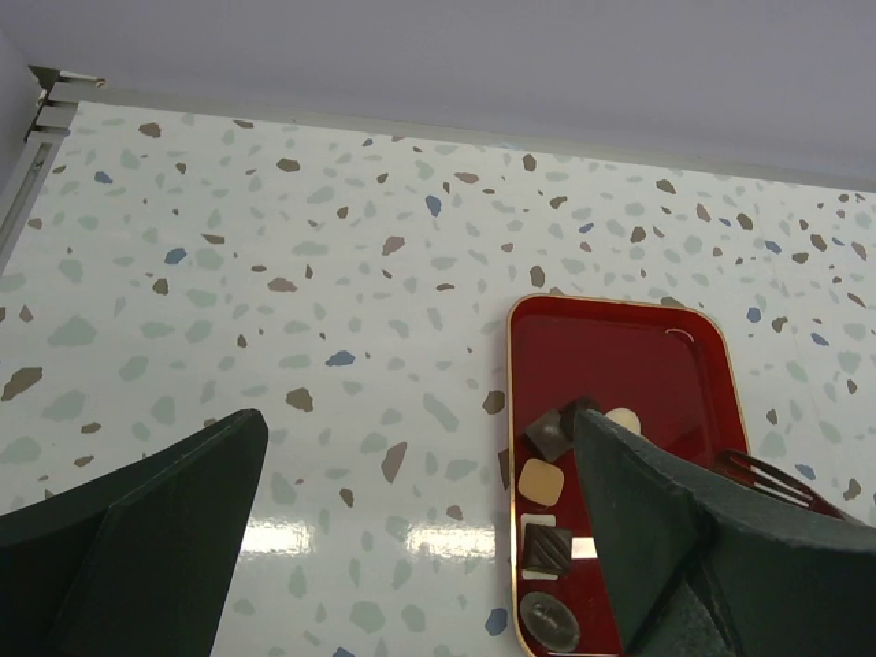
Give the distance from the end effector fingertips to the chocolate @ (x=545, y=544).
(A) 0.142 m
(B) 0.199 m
(B)
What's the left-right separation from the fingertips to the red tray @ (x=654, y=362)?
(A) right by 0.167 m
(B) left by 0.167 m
(A)
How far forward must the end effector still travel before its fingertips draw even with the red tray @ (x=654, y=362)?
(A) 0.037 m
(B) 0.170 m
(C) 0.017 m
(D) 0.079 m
(B)
